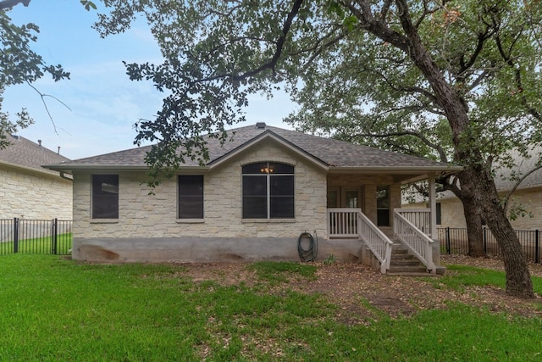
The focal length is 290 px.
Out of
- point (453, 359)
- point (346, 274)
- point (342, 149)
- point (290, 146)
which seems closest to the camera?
point (453, 359)

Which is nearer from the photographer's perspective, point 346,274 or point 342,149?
point 346,274

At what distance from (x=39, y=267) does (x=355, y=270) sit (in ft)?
30.9

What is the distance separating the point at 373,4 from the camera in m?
9.66

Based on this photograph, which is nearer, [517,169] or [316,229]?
[316,229]

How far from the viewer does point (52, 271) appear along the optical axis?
8.15 metres

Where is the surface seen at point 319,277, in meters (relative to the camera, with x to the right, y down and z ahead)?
(1.33, 2.64, 7.97)

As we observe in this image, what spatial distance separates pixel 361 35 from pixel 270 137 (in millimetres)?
4290

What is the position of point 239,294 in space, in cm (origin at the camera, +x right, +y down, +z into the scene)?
(-69, 247, 634)

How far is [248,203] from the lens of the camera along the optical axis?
404 inches

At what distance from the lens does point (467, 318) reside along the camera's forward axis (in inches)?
201

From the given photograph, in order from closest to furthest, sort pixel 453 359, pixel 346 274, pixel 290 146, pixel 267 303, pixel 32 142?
pixel 453 359
pixel 267 303
pixel 346 274
pixel 290 146
pixel 32 142

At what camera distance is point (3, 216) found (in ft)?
45.4

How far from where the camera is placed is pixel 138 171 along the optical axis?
9.91 meters

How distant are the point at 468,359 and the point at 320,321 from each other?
2.08 meters

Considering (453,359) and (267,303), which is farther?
(267,303)

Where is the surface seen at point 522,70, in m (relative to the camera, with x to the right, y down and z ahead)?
(7.55, -3.30, 8.73)

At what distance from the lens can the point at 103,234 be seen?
9.91m

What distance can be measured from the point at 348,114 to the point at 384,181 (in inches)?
184

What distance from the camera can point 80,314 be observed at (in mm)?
5023

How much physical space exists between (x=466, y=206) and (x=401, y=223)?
5832 mm

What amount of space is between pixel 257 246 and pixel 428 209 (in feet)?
20.0

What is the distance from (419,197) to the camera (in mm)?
22578
